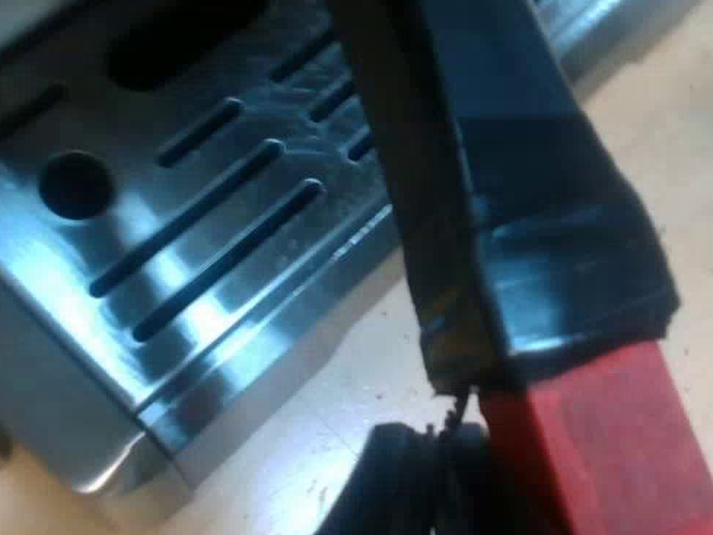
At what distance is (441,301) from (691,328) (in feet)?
0.861

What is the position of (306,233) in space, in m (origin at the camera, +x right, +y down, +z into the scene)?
(-0.015, -0.010, 0.263)

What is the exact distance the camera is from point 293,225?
0.263 metres

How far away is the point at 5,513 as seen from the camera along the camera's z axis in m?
0.261

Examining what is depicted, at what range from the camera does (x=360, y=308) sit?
294mm

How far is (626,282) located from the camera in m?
0.096

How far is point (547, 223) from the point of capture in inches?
3.82

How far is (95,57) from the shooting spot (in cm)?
25.8

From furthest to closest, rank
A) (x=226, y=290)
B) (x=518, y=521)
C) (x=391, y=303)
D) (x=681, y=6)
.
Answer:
(x=681, y=6) → (x=391, y=303) → (x=226, y=290) → (x=518, y=521)

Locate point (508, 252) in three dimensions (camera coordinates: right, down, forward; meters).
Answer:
(0.016, -0.002, 0.094)

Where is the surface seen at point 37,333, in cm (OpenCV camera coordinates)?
(-8.1, 1.7, 22.9)

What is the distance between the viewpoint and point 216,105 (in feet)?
0.869

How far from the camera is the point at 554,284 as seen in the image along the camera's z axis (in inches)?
3.69

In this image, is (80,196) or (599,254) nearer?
(599,254)

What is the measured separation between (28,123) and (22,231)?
0.032m

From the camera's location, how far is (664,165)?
35.4cm

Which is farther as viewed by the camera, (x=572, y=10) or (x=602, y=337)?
(x=572, y=10)

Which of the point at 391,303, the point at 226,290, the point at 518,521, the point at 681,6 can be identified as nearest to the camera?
the point at 518,521

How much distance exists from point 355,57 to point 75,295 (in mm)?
147

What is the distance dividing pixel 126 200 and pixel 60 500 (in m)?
0.092

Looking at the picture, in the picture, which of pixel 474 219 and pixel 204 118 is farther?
pixel 204 118

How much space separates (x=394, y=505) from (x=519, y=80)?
0.051 metres
